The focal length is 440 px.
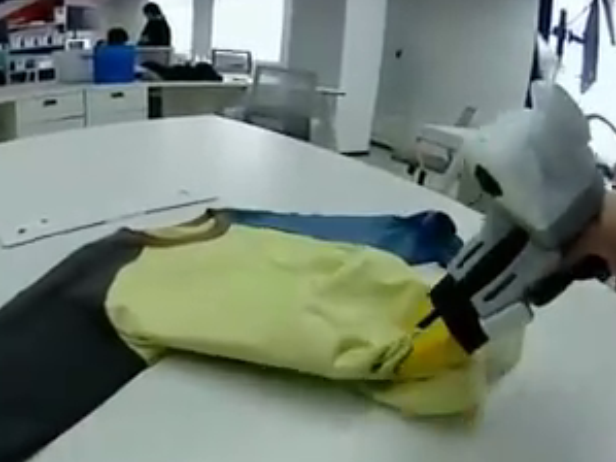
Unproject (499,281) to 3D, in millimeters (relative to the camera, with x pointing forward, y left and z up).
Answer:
(261, -125, -25)

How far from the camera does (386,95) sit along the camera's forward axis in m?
5.231

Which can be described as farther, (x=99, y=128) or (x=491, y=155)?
(x=99, y=128)

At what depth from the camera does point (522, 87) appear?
13.759ft

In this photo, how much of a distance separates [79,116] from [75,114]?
0.029 m

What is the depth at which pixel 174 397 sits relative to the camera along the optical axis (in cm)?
24.5

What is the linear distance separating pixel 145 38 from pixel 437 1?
131.36 inches

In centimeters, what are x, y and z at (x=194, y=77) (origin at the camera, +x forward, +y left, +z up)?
(271.6, 68.3, 104.3)

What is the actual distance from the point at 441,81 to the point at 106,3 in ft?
16.977

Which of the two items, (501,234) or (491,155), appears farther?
(501,234)

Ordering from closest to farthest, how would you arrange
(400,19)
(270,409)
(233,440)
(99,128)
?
1. (233,440)
2. (270,409)
3. (99,128)
4. (400,19)

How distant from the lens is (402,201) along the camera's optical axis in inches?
28.88

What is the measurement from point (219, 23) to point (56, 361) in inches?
258.49

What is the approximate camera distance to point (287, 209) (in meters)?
0.588

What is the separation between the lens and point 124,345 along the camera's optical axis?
275mm

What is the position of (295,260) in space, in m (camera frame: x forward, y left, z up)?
(0.432, 0.012, -0.029)

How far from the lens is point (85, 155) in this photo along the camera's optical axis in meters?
0.727

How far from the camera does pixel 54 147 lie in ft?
2.550

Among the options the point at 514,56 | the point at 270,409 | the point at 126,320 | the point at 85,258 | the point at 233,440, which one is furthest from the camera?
the point at 514,56

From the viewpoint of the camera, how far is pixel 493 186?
24.1cm

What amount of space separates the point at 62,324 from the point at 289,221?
0.315 metres

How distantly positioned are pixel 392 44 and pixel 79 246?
533.1cm
